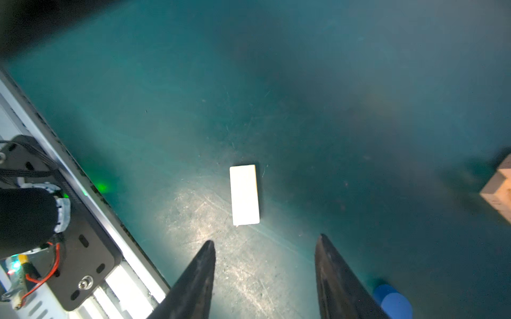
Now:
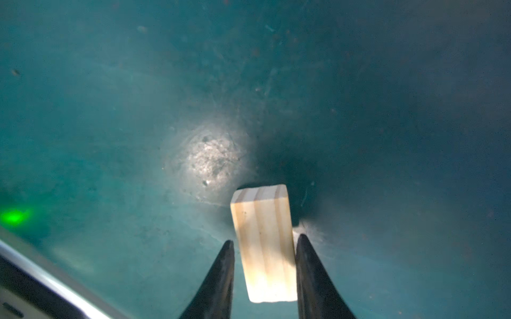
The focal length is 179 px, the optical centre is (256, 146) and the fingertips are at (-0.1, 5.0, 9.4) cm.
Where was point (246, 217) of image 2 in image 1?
[235, 174]
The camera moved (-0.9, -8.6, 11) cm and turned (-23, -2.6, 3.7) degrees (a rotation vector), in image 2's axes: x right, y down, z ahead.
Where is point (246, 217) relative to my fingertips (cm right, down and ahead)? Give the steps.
In image 1: (235, 174)
Lens distortion: small
With the camera's turn undone = (235, 174) rotated by (23, 2.6, -3.7) degrees = (243, 102)
Parallax in y = 102 − 217 = -115 px
Pixels from centre = 102 − 146 = -44 px
Depth = (focal length × move down − pixels from centre × move ahead) / parallax = (179 × (-8.6) − (-44) × 11) / (-115) = (-1539.4 − (-484)) / (-115) = -1055.4 / (-115) = 9.2 cm
Right of the camera ≈ -0.5 cm
Down from the camera ≈ 3.4 cm
From the fingertips = (right, down, depth) − fingertips = (-0.5, 3.4, 9.2) − (-0.1, 5.0, 9.4) = (-0.4, -1.6, -0.2) cm
Would the fingertips close on that exact spot? maybe
